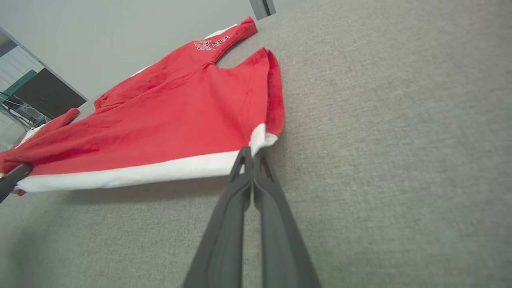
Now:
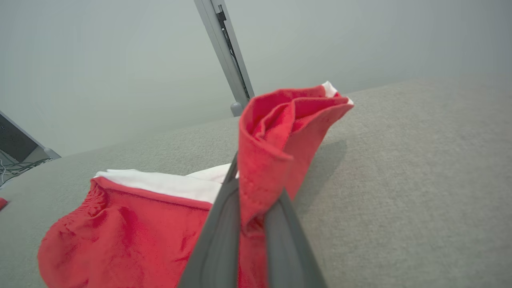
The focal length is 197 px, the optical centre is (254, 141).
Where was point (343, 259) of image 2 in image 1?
[369, 36]
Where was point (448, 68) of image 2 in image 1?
out of view
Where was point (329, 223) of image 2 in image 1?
[357, 26]
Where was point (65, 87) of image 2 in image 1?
[102, 32]
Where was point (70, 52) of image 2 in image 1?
out of view
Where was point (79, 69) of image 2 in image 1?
[113, 11]
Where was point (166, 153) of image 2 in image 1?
hidden
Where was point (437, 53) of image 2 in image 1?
out of view
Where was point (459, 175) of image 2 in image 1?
out of view
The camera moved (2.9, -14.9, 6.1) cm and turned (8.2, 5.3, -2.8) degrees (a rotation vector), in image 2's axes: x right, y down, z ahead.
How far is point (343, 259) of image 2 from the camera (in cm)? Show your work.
Match in image 1: (369, 36)
Lens distortion: small
Corrected for the turn = (369, 36) rotated by (-8.2, -5.3, 2.8) degrees = (344, 78)
Shift in y = 78 - 259 = -181 px
Pixels from centre = 78 - 141 = -63 px
Depth = (focal length * move down - pixels from centre * move ahead) / shift = (197 * (-14.9) - (-63) * 6.1) / (-181) = (-2935.3 - (-384.3)) / (-181) = -2551 / (-181) = 14.1 cm
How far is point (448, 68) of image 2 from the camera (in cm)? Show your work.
Match in image 1: out of view, so can't triangulate
Estimated depth: about 49.4 cm
